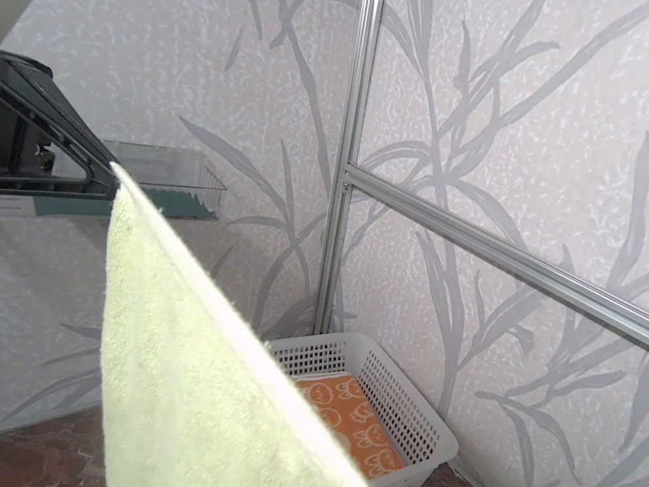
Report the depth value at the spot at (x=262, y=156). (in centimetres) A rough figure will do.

The spot at (x=262, y=156) sits about 91 centimetres away.

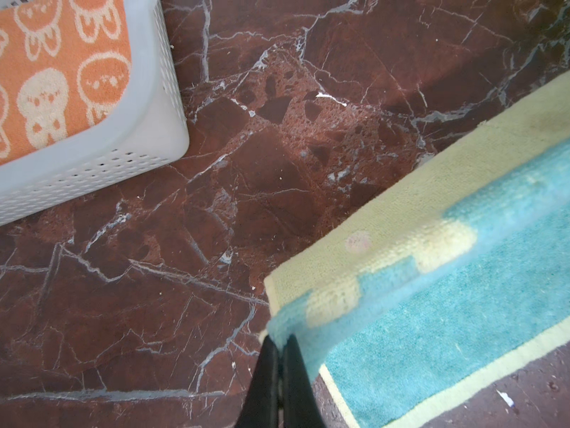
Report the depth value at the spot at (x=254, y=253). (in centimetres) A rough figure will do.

The spot at (x=254, y=253) sits about 20 centimetres away.

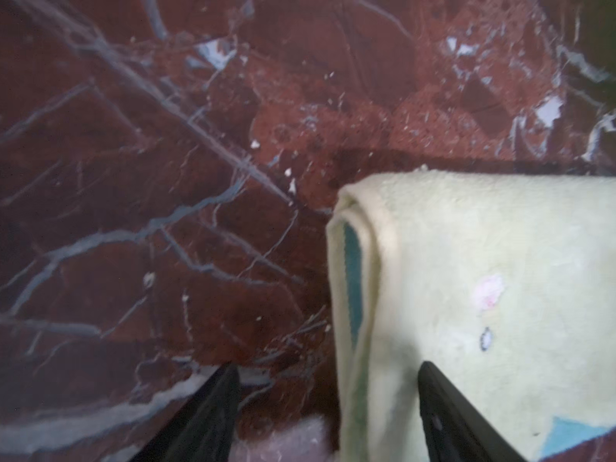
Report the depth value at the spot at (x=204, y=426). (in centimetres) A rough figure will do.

The spot at (x=204, y=426) sits about 7 centimetres away.

